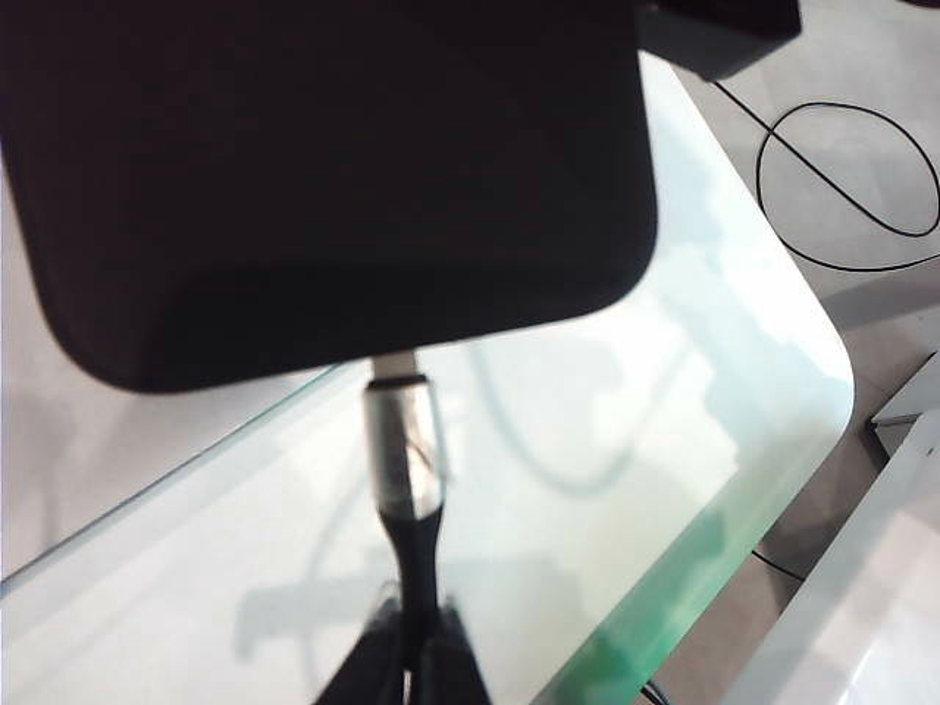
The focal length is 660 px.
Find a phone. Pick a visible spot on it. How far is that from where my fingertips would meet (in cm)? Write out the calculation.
Where the fingertips would meet: pixel (417, 621), depth ≈ 9.5 cm
Phone: pixel (325, 176), depth ≈ 7.6 cm
Forward = object depth - fingertip depth = 7.6 - 9.5 = -1.9 cm
Right of the fingertips ≈ -0.9 cm
Down from the fingertips ≈ -5.8 cm
Straight-line distance = √(forward² + right² + down²) = √((-1.9)² + (-0.9)² + (-5.8)²) = 6.2 cm
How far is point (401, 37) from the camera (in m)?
0.078
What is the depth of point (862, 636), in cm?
26.2
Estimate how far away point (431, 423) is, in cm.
9.5
